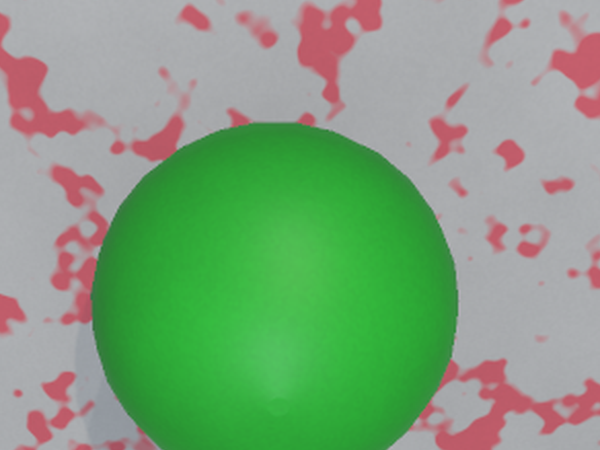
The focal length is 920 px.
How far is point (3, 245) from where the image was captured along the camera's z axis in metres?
0.17

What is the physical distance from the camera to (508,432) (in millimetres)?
193

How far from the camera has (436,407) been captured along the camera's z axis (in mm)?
189

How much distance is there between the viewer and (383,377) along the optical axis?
123 millimetres

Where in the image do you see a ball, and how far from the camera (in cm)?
(274, 305), 11.7 cm

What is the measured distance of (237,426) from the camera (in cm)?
12.1

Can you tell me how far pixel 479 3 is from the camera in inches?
6.24

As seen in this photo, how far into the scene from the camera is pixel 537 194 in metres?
0.17

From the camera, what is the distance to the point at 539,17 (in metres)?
0.16

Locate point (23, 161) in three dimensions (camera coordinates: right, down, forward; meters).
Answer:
(-0.050, -0.012, 0.163)

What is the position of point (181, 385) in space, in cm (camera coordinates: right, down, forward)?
(-1.6, 2.1, 12.1)
